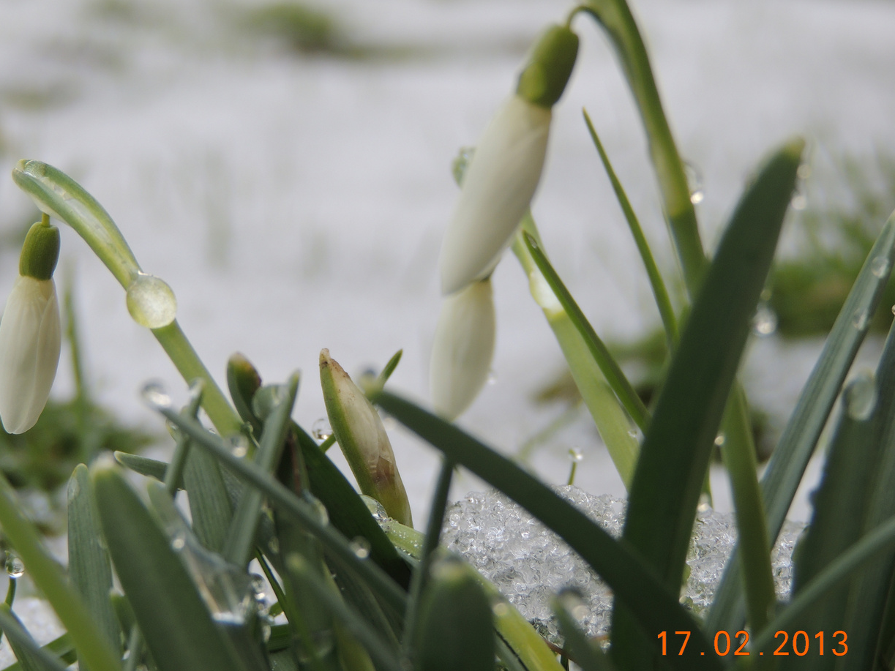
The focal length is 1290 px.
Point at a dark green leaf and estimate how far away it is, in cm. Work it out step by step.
Location: (578, 537)
Endpoints: (385, 391), (720, 666)
Size in pixels = √((720 − 385)² + (666 − 391)²) = 433 px
Real size ≈ 4.1 cm
Depth = focal length × real size / size in pixels = 1290 × 4.1 / 433 = 12.2 cm
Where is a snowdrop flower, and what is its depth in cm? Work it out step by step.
Location: (507, 165)
Endpoints: (451, 293), (566, 25)
Size in pixels = √((566 − 451)² + (293 − 25)²) = 292 px
Real size ≈ 2.8 cm
Depth = focal length × real size / size in pixels = 1290 × 2.8 / 292 = 12.4 cm
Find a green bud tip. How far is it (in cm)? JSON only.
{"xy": [548, 66], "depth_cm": 12.0}
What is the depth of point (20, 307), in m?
0.151
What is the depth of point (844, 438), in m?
0.132
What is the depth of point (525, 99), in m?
0.122
